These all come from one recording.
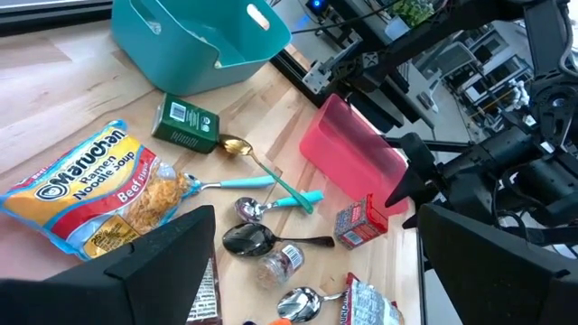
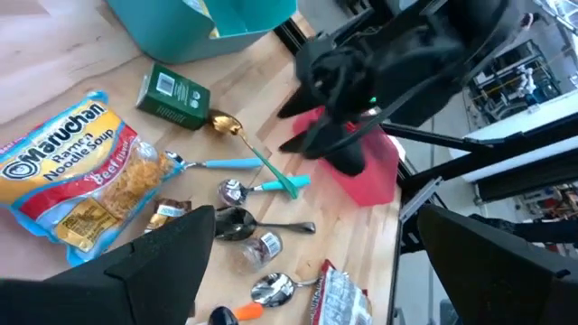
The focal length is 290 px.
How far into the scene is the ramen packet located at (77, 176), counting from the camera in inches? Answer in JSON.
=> {"answer_in": 9.8}
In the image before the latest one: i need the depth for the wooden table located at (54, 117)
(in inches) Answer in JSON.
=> {"answer_in": 12.3}
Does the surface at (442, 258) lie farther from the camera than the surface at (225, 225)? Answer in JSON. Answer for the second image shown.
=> {"answer": false}
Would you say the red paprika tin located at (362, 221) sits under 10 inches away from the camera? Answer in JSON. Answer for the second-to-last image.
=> {"answer": false}
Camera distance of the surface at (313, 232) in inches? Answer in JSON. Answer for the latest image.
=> {"answer_in": 19.2}
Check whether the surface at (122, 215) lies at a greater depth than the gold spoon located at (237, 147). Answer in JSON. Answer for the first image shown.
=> {"answer": false}
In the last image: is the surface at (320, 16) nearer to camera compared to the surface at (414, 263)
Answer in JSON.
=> {"answer": false}
